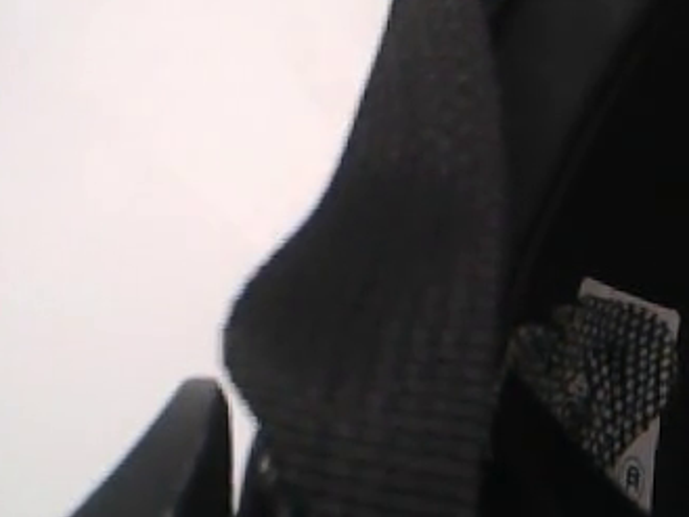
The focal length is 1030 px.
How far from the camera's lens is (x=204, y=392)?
11.1cm

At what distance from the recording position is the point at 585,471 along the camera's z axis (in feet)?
0.307

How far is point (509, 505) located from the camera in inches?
3.73

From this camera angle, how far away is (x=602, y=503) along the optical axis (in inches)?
3.49

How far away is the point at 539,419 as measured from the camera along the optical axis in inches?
4.08
